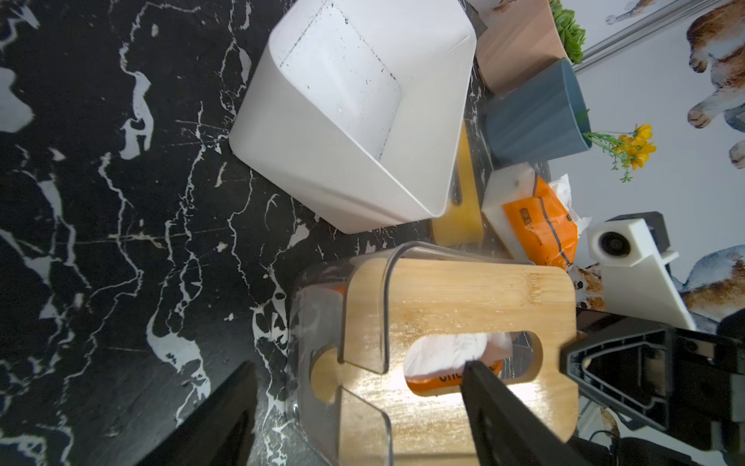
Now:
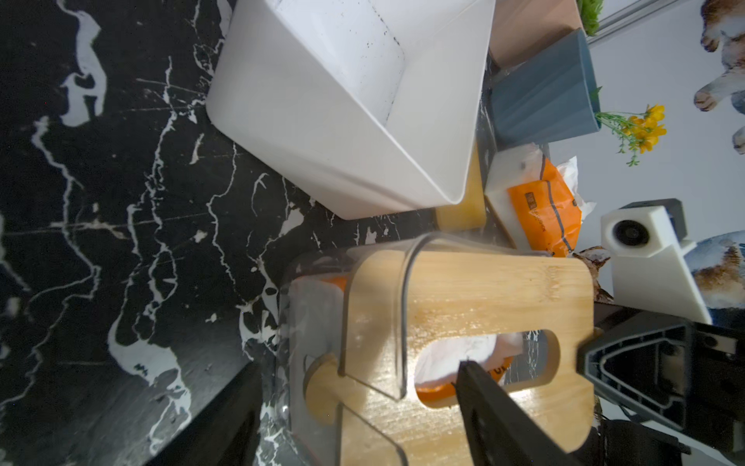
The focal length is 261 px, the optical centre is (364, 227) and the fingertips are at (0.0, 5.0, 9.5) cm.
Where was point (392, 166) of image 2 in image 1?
[381, 186]
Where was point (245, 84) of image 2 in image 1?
[261, 123]
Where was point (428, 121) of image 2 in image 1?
[418, 146]
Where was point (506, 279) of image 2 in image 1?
[488, 284]
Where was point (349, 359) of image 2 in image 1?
[347, 348]
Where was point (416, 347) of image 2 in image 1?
[406, 342]
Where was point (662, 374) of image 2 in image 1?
[645, 376]
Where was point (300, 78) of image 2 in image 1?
[301, 116]
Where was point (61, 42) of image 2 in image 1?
[122, 95]
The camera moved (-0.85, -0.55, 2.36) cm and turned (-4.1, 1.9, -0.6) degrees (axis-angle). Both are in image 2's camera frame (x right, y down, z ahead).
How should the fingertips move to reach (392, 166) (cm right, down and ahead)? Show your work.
In image 1: (381, 186)
Lens distortion: small
Corrected for the turn = (381, 186) rotated by (4.1, -1.9, 0.6) degrees = (373, 167)
Shift in x = 373 - 392 = -19 px
Pixels from centre = 373 - 364 = 9 px
Depth = (focal length × move right - pixels from centre × move ahead) / shift = (261 × (-0.85) - 9 × 2.36) / (-19) = (-221.85 - 21.24) / (-19) = -243.09 / (-19) = 12.8 cm
Right of the camera ≈ 1.4 cm
Down from the camera ≈ -2.8 cm
Offset = (right, down, depth) - fingertips = (1.4, -2.8, 12.8) - (0.0, 5.0, 9.5) = (1.4, -7.8, 3.3) cm
Between the fingers? no
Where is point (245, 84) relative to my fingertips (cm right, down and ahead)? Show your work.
In image 1: (261, 123)
Lens distortion: small
Corrected for the turn = (261, 123) rotated by (4.1, -1.9, 0.6) degrees = (249, 98)
Shift in y = 98 - 84 = 14 px
Pixels from centre = 98 - 227 = -129 px
Depth = (focal length × move down - pixels from centre × move ahead) / shift = (261 × (-0.55) - (-129) × 2.36) / 14 = (-143.55 - (-304.44)) / 14 = 160.89 / 14 = 11.5 cm
Right of the camera ≈ -5.2 cm
Down from the camera ≈ -6.0 cm
Offset = (right, down, depth) - fingertips = (-5.2, -6.0, 11.5) - (0.0, 5.0, 9.5) = (-5.2, -11.0, 2.0) cm
Between the fingers? no
